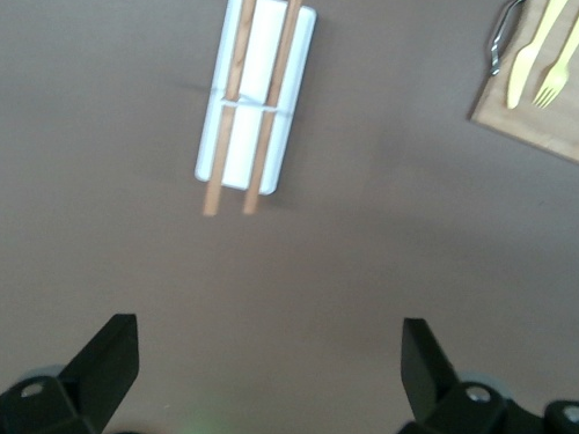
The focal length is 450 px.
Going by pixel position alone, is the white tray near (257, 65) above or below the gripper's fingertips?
The white tray near (257, 65) appears above the gripper's fingertips in the image.
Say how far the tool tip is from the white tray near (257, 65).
Distance from the fingertips to the white tray near (257, 65): 0.404 m.
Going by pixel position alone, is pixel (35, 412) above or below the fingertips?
In the photo, pixel (35, 412) is below the fingertips.
